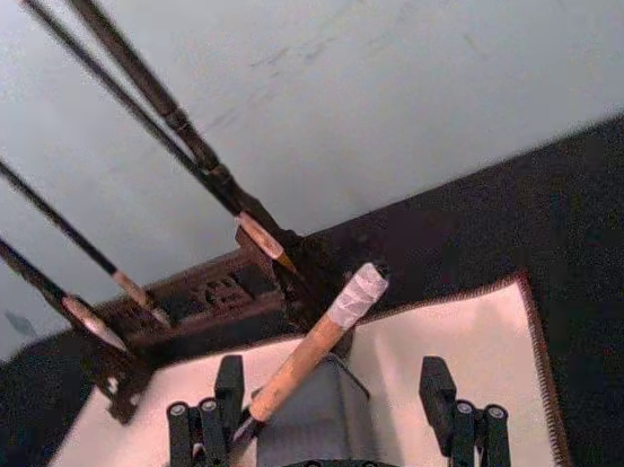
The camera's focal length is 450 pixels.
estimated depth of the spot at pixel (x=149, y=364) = 47.1 centimetres
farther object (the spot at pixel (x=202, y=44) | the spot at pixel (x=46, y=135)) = The spot at pixel (x=46, y=135)
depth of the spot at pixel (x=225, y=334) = 44.4 centimetres
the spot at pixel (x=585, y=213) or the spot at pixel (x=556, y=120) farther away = The spot at pixel (x=556, y=120)
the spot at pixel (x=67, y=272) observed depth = 67.2 centimetres
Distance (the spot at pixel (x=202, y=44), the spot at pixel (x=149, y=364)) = 32.6 centimetres
